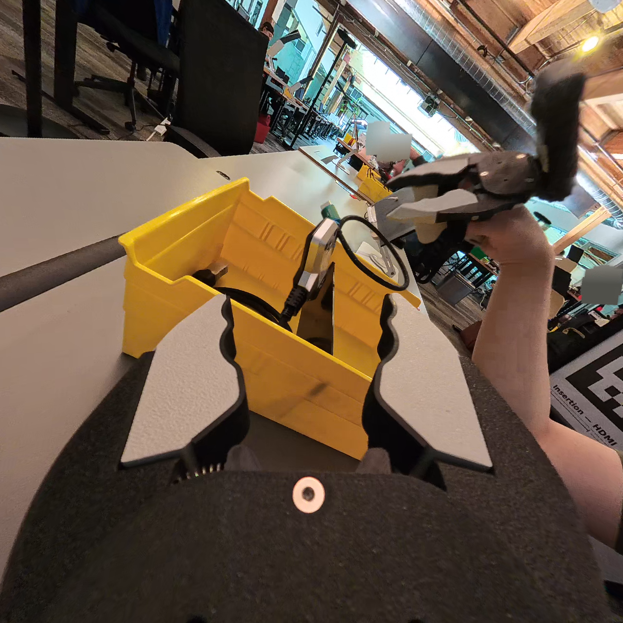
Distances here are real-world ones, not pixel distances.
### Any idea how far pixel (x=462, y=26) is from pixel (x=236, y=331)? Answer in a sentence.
I get 656.8 centimeters.

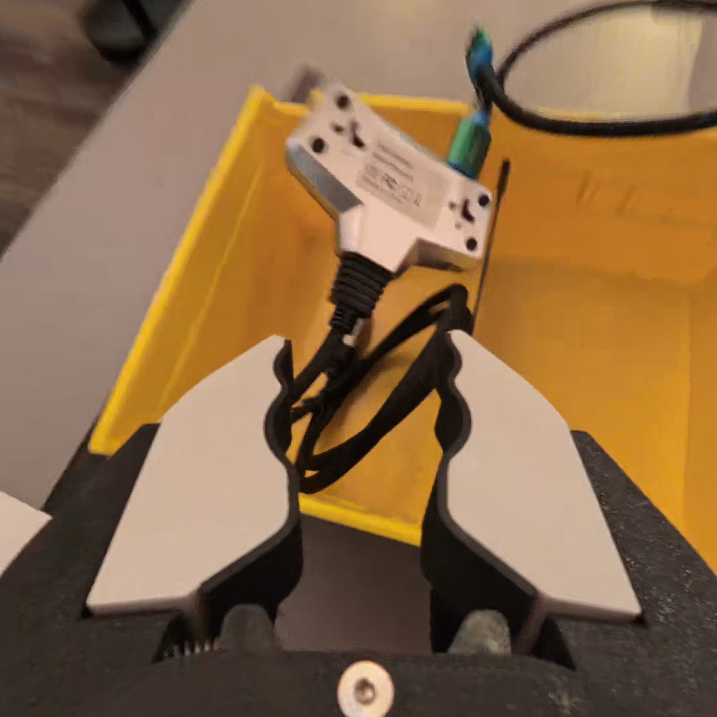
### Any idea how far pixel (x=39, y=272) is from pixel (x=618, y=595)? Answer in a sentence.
I get 43.5 centimeters.

